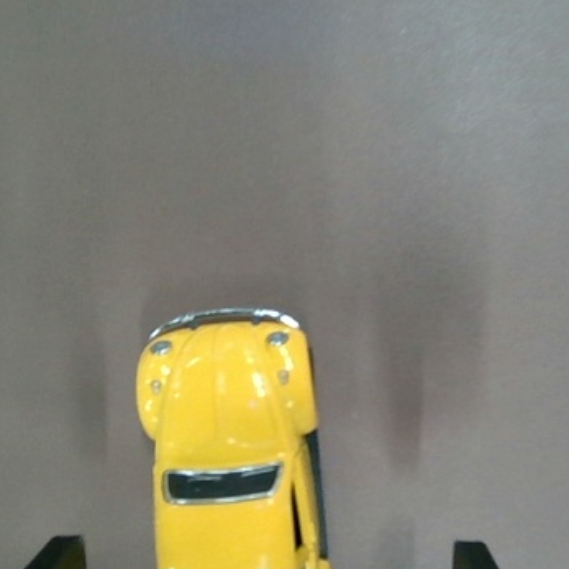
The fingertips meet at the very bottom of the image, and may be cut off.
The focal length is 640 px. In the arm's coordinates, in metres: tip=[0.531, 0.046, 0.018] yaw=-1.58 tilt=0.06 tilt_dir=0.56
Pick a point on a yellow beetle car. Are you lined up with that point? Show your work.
Yellow beetle car: at (235, 512)
Going straight down, the gripper lands at: (275, 554)
Error right in the picture: about -0.008 m
Error up in the picture: about 0.016 m
Picture right, in the arm's axes = (cos(yaw), sin(yaw)) = (cos(-1.58), sin(-1.58)) = (-0.009, -1.000)
Picture up, in the arm's axes = (-sin(yaw), cos(yaw)) = (1.000, -0.009)
Move = error right * picture right + error up * picture up = -0.008 * (-0.009, -1.000) + 0.016 * (1.000, -0.009) = (0.016, 0.008) m
Goal = tip + move = (0.531, 0.046) + (0.016, 0.008) = (0.547, 0.054) m
Length of the move = sqrt(0.016^2 + 0.008^2) = 0.018 m
Lined up (within 0.02 m)? 0.018 < 0.02, so yes
